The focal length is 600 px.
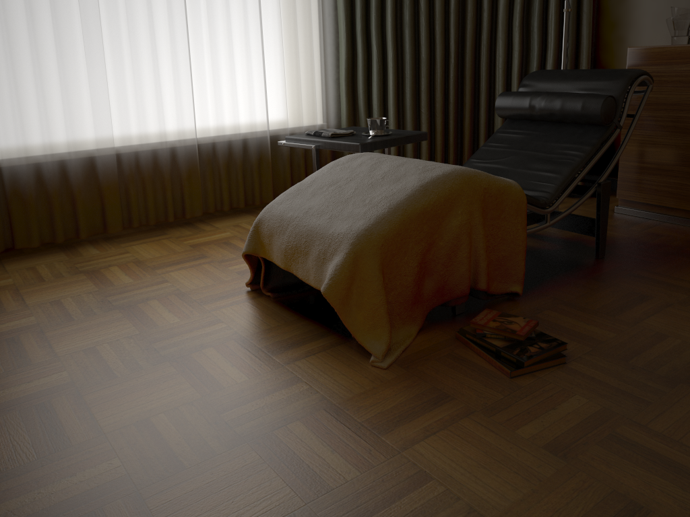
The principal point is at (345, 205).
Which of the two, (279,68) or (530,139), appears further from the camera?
(279,68)

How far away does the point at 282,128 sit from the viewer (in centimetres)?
366

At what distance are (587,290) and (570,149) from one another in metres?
0.63

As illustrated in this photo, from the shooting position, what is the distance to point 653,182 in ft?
10.2

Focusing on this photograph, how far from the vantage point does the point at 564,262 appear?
8.43 ft

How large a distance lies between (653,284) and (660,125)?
1117 millimetres

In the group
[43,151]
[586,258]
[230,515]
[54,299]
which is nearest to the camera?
[230,515]

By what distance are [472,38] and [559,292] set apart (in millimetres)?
1936

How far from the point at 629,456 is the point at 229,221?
252 cm

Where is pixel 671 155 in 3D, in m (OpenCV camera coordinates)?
(1.66, -0.25, 3.02)

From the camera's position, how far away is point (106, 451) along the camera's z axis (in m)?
1.41

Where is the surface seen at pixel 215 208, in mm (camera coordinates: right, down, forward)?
(-761, 20, 3510)

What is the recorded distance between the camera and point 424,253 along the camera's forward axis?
193 cm

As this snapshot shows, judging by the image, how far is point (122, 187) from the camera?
3178mm

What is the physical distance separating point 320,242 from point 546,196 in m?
1.02

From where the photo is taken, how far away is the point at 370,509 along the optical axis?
3.93 ft

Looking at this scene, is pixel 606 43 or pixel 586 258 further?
pixel 606 43

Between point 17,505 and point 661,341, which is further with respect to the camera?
point 661,341

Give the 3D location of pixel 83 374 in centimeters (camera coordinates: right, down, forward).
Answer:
(-78, 50, 177)

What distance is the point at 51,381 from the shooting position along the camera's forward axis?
68.3 inches

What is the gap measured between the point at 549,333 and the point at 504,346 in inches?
9.8

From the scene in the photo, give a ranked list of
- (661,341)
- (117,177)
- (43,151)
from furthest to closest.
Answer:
1. (117,177)
2. (43,151)
3. (661,341)

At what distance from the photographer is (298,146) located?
114 inches
